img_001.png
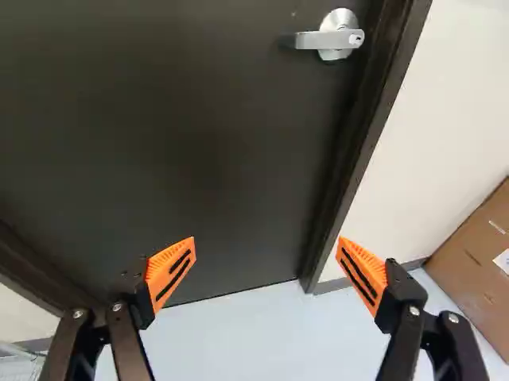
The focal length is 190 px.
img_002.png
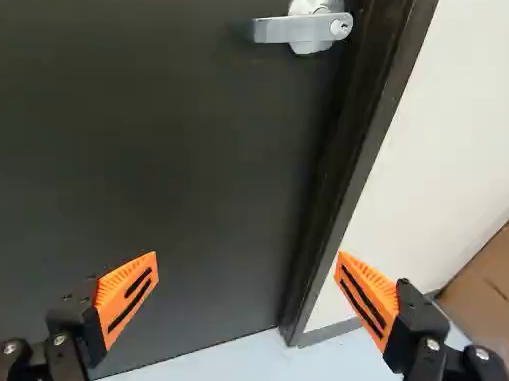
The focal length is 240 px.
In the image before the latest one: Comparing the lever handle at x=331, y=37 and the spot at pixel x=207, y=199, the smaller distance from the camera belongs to the lever handle at x=331, y=37.
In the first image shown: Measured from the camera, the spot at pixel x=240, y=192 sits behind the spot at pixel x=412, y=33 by 0.257m.
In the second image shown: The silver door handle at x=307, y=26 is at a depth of 0.288m.
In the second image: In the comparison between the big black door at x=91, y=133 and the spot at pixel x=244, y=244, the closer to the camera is the big black door at x=91, y=133.
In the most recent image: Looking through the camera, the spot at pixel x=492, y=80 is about 0.423m away.
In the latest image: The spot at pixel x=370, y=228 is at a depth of 0.588m.
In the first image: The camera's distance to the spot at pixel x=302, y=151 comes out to 0.524m.
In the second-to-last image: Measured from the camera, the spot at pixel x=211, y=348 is 0.781m away.
